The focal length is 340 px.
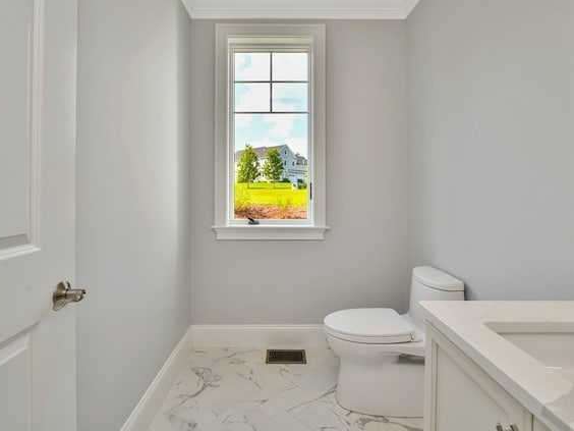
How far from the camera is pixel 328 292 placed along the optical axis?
2448 millimetres

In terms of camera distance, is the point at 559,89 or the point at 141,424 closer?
the point at 559,89

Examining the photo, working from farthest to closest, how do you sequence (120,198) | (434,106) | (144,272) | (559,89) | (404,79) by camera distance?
(404,79) → (434,106) → (144,272) → (120,198) → (559,89)

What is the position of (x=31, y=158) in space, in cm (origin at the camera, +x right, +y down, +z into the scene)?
(-52, -12, 71)

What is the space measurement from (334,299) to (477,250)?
1.15 m

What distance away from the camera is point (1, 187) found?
63 cm

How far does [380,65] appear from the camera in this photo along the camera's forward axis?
7.89 feet

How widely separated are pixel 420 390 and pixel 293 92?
2.08 m

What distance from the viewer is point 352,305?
7.98 ft

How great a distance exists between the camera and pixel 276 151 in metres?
2.51

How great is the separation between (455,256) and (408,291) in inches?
29.8

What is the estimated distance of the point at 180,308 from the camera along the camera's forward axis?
2227 mm

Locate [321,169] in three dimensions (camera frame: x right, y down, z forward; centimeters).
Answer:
(25, -33, 242)

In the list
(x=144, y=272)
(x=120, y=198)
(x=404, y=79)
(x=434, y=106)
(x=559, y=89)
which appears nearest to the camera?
(x=559, y=89)

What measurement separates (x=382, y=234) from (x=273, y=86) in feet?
4.46

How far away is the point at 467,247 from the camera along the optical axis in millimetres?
1629

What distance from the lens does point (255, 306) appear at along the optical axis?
247 cm

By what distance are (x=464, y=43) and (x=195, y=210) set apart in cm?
192

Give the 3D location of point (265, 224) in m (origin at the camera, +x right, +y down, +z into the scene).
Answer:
(-0.16, 0.07, 2.51)

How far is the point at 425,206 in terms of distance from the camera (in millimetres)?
2103

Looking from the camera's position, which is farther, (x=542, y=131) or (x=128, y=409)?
(x=128, y=409)

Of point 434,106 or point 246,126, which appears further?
point 246,126

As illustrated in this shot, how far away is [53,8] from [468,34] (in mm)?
1688
